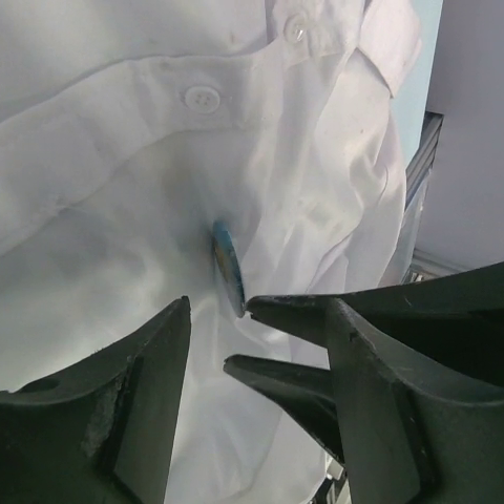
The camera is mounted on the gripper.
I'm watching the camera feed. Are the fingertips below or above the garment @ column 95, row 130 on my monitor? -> below
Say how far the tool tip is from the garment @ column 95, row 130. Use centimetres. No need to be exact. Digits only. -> 8
